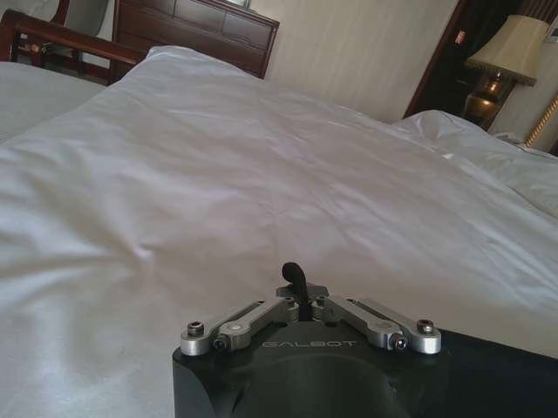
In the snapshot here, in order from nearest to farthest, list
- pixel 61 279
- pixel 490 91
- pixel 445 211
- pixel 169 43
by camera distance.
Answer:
pixel 61 279
pixel 445 211
pixel 490 91
pixel 169 43

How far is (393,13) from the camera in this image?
10.138 ft

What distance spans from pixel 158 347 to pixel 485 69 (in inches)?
100.96

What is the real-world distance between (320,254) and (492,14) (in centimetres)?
366.9

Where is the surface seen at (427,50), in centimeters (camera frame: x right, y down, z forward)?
(140.4, -157.3, 328.1)

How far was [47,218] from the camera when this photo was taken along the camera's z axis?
26.0cm

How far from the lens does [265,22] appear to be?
8.449 feet

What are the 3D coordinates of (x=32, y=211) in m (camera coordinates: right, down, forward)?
(-0.189, -0.002, 0.260)

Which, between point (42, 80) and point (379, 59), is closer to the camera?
point (42, 80)

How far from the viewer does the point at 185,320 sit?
0.212 metres

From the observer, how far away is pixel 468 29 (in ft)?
10.085

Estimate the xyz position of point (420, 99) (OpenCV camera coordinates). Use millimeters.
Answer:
(1374, -1126, 3378)

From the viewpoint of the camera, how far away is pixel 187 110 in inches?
24.94

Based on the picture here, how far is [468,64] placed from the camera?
221.5 centimetres

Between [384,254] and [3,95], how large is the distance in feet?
3.311

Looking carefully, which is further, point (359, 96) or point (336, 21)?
point (359, 96)

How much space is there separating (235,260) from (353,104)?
344.0 cm

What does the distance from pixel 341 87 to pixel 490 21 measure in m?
1.378

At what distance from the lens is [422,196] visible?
0.620m

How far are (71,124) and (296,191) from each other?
28.6 cm

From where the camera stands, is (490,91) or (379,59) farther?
(379,59)

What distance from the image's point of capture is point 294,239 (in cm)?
33.8

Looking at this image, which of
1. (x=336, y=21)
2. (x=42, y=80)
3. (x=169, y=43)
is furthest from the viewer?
(x=336, y=21)
